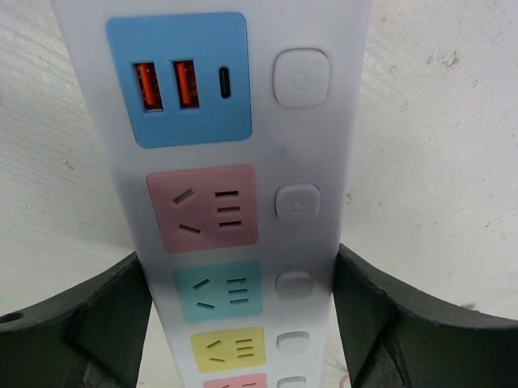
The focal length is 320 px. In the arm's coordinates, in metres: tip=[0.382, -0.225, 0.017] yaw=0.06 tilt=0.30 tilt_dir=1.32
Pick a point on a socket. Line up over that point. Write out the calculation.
Socket: pixel (218, 291)
Going straight down, the gripper lands at: (246, 248)
Offset right in the picture ≈ -0.013 m
Offset up in the picture ≈ 0.000 m
Picture right, in the arm's axes = (cos(yaw), sin(yaw)) = (cos(0.06), sin(0.06)) = (0.998, 0.060)
Picture up, in the arm's axes = (-sin(yaw), cos(yaw)) = (-0.060, 0.998)
Move = offset right × picture right + offset up × picture up = -0.013 × (0.998, 0.060) + 0.000 × (-0.060, 0.998) = (-0.013, -0.001) m
New position = tip + move = (0.382, -0.225) + (-0.013, -0.001) = (0.369, -0.226) m
Distance to move = √((-0.013)² + (-0.001)²) = 0.013 m
Lined up before moving (within 0.02 m)? 0.013 < 0.02, so yes
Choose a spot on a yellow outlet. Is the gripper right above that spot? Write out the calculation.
Yellow outlet: pixel (227, 349)
Going straight down, the gripper lands at: (246, 248)
Offset right in the picture ≈ -0.012 m
Offset up in the picture ≈ -0.042 m
Picture right, in the arm's axes = (cos(yaw), sin(yaw)) = (cos(0.06), sin(0.06)) = (0.998, 0.060)
Picture up, in the arm's axes = (-sin(yaw), cos(yaw)) = (-0.060, 0.998)
Move = offset right × picture right + offset up × picture up = -0.012 × (0.998, 0.060) + (-0.042) × (-0.060, 0.998) = (-0.009, -0.043) m
New position = tip + move = (0.382, -0.225) + (-0.009, -0.043) = (0.373, -0.268) m
Distance to move = √((-0.009)² + (-0.043)²) = 0.044 m
Lined up (within 0.02 m)? 0.044 ≥ 0.02, so no
